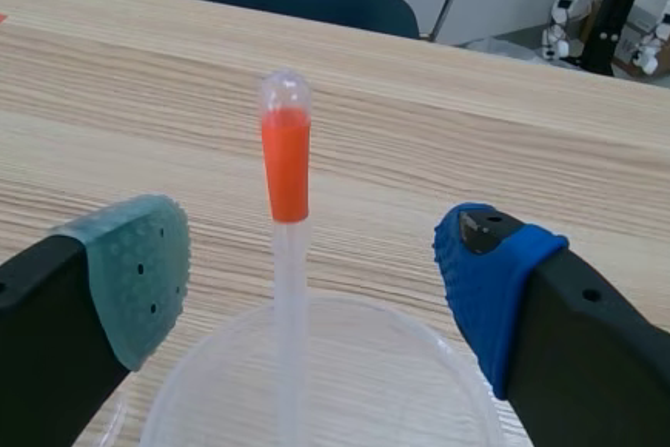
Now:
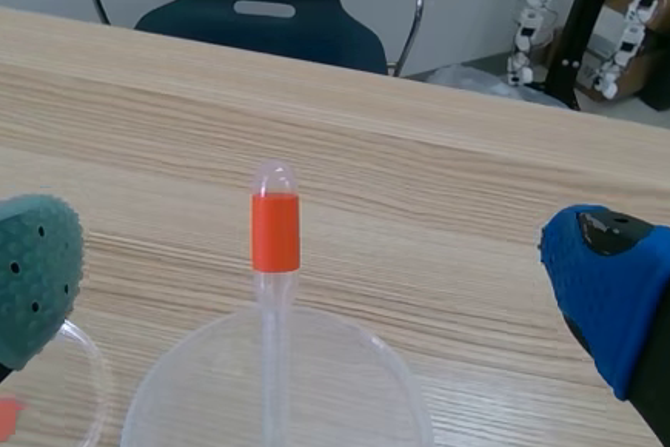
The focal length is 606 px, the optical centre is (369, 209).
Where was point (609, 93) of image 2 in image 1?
[648, 68]
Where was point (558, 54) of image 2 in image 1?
[595, 27]
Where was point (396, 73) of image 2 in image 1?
[432, 42]
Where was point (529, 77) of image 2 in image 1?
[564, 51]
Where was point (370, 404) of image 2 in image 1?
[425, 410]
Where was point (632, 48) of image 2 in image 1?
out of view
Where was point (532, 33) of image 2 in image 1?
[569, 4]
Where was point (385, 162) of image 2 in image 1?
[427, 134]
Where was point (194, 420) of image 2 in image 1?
[223, 423]
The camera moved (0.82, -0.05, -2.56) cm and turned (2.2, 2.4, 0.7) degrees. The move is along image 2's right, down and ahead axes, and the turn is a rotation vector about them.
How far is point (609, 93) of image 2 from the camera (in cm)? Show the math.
Match in image 1: (648, 68)
Lens distortion: small
Corrected for the turn = (648, 68) rotated by (-2.2, -2.4, -0.7) degrees = (614, 91)
Disparity in x = 614 − 609 = 5 px, too small to triangulate
Estimated depth ≈ 164.3 cm
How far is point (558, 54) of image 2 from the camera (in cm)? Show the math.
Match in image 1: (595, 27)
Lens distortion: small
Corrected for the turn = (595, 27) rotated by (-2.2, -2.4, -0.7) degrees = (562, 52)
Disparity in x = 562 − 558 = 4 px, too small to triangulate
Estimated depth ≈ 163.7 cm
